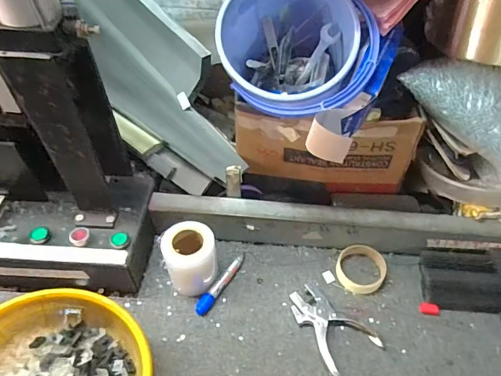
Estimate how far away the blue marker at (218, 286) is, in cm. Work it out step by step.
Edges: (241, 254), (197, 314)
Real size across the line of sight ≈ 12.5 cm
Size in pixels = √((241 − 197)² + (314 − 254)²) = 74 px
Focal length ≈ 410 px
Distance from the camera = focal length × real size ÷ size in pixels = 410 × 12.5 ÷ 74 = 69.3 cm
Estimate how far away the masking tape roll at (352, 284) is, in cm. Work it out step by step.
Edges: (335, 269), (387, 269)
Real size across the line of sight ≈ 9.2 cm
Size in pixels = 387 − 335 = 52 px
Distance from the camera = focal length × real size ÷ size in pixels = 410 × 9.2 ÷ 52 = 72.5 cm
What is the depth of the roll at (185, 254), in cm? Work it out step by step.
Edges: (188, 220), (188, 296)
Real size across the line of sight ≈ 12.2 cm
Size in pixels = 296 − 220 = 76 px
Distance from the camera = focal length × real size ÷ size in pixels = 410 × 12.2 ÷ 76 = 65.8 cm
